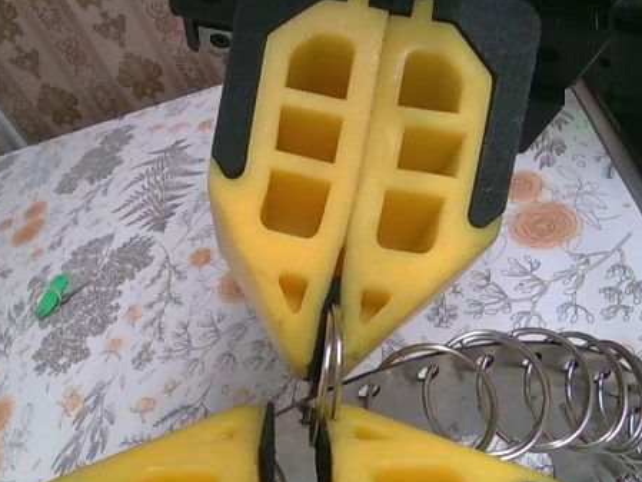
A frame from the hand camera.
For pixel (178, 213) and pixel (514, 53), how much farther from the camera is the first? Depth difference is 39.8 cm.
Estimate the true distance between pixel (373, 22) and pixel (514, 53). Around 2.4 cm, point to point.
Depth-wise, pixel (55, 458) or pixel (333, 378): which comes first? The nearer one is pixel (333, 378).
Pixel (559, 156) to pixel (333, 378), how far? 34.6 cm or so.
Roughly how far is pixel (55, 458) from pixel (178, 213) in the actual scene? 22.6 cm
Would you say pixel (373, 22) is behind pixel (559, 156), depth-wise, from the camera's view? no
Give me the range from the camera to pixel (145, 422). It's 33.8 cm away.
